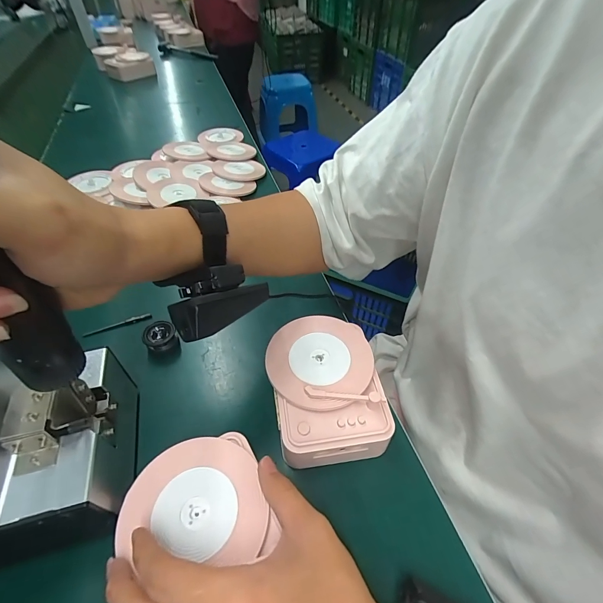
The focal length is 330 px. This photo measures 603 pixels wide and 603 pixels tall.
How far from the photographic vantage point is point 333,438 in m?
0.280

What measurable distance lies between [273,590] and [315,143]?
4.707 feet

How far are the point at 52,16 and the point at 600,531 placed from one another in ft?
8.136

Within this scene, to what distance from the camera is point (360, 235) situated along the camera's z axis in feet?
1.083

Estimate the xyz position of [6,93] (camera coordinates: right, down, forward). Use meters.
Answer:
(-1.018, -0.717, 1.154)

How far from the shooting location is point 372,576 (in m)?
0.245

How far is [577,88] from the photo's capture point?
0.553ft

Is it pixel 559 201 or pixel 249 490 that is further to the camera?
pixel 249 490

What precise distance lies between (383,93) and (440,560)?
2637mm

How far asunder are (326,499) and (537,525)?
167 millimetres

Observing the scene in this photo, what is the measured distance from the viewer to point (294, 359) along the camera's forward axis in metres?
0.324

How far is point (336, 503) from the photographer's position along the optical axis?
0.281 metres

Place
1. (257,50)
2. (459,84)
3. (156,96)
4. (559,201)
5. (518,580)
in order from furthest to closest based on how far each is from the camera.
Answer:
(257,50), (156,96), (518,580), (459,84), (559,201)

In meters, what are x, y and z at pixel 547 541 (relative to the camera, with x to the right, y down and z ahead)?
(0.191, 0.187, 0.261)

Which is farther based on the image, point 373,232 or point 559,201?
point 373,232

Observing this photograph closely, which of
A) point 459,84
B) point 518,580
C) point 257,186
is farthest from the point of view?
point 257,186

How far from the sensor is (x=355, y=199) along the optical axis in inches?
11.81

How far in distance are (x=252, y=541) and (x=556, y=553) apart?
0.231 metres

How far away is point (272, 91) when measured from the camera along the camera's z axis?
170.7 cm

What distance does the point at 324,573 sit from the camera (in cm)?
19.1

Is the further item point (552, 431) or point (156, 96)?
point (156, 96)

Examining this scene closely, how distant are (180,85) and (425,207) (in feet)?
3.249

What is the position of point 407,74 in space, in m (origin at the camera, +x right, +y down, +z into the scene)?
(0.628, -1.352, 1.991)
